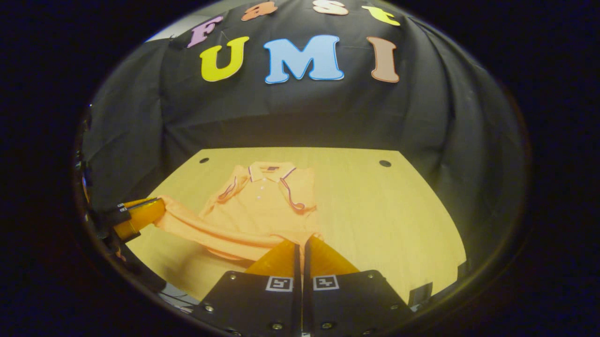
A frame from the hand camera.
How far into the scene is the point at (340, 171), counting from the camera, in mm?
523mm.
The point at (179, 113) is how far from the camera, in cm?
65.4cm.
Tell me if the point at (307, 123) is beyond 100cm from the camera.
No.
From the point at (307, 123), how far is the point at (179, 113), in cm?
83.1cm.
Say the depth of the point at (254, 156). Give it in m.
0.657m.
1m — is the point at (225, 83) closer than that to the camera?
Yes.
